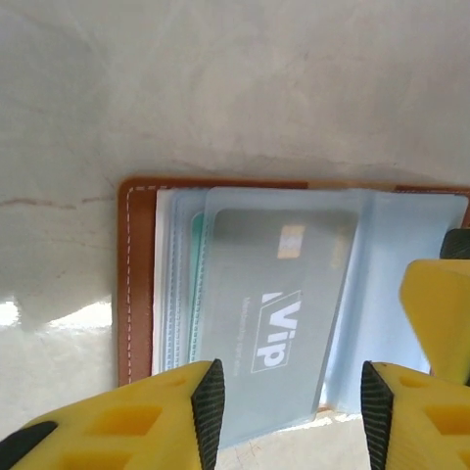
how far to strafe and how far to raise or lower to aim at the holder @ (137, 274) left: 0.043 m and up: 0.016 m
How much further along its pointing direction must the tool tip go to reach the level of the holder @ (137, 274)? about 0.023 m
